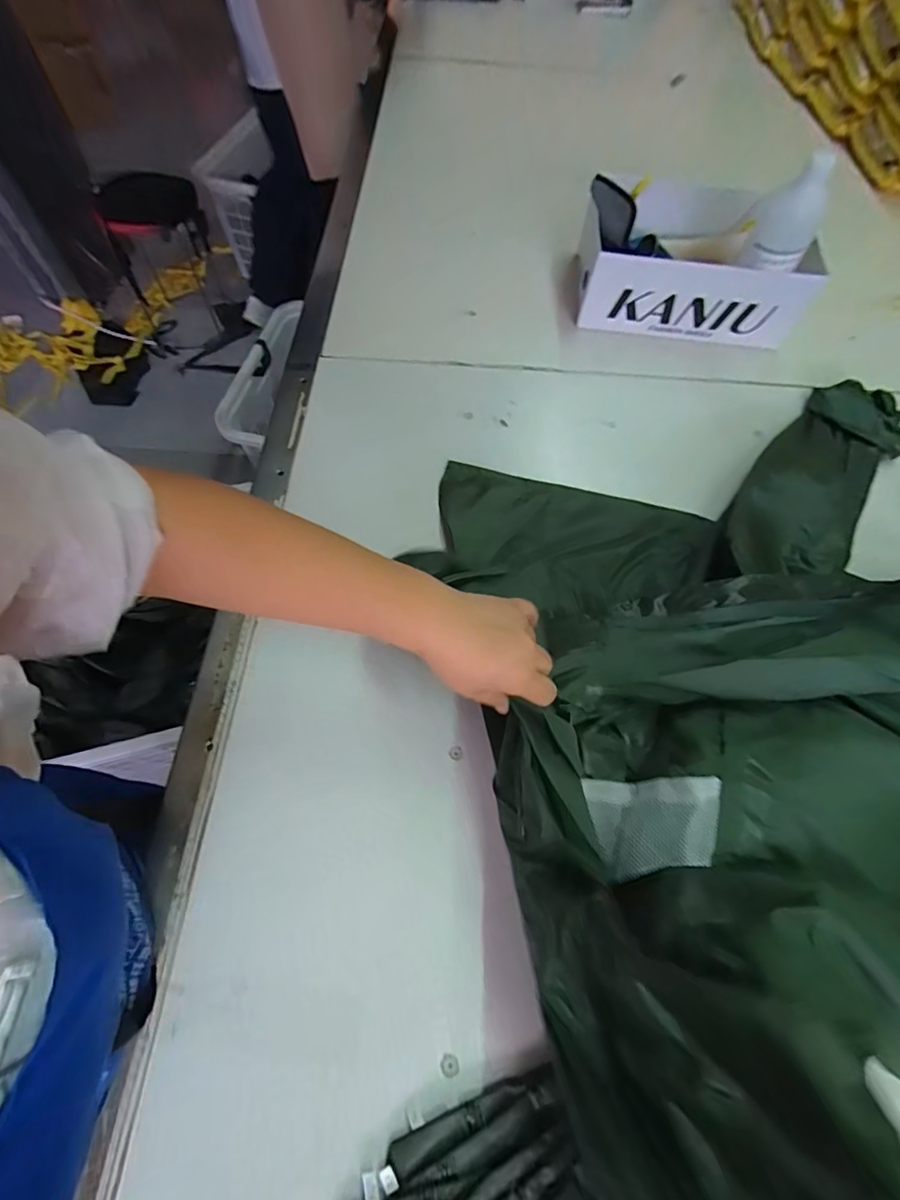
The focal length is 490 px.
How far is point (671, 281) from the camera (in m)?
0.795
